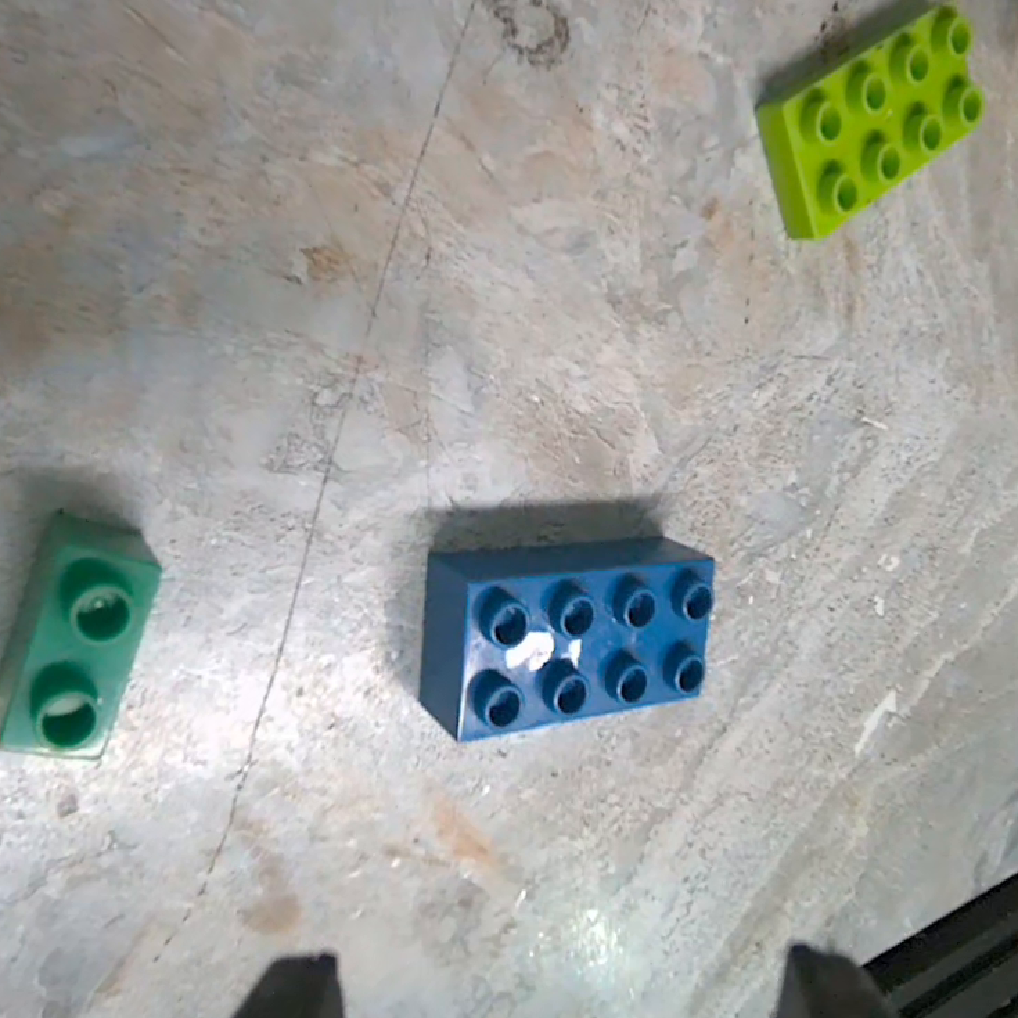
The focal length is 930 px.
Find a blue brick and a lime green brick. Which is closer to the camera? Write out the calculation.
Blue brick: at (558, 630), depth ≈ 18.8 cm
Lime green brick: at (891, 104), depth ≈ 22.3 cm
Compare the depths: 18.8 < 22.3
Closer to the camera: blue brick
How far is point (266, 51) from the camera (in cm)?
15.9
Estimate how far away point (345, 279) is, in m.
0.174
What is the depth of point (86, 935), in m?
0.171
